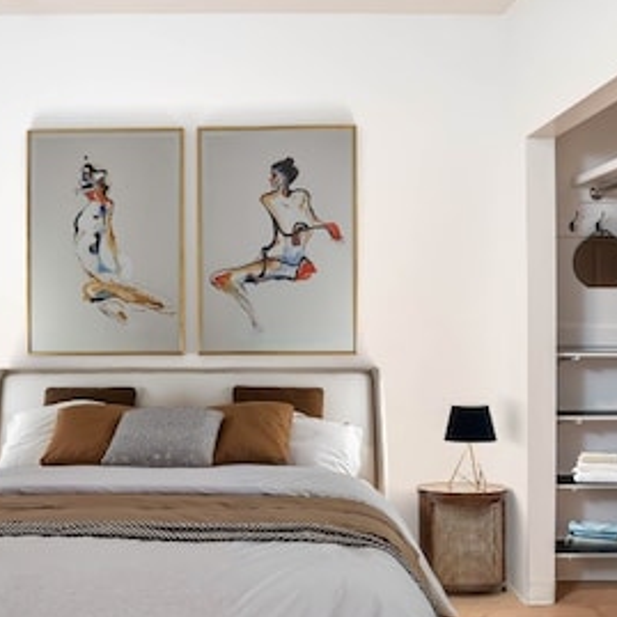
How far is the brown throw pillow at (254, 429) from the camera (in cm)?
407.4
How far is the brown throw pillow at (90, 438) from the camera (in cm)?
407.4
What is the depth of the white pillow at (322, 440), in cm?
419.5
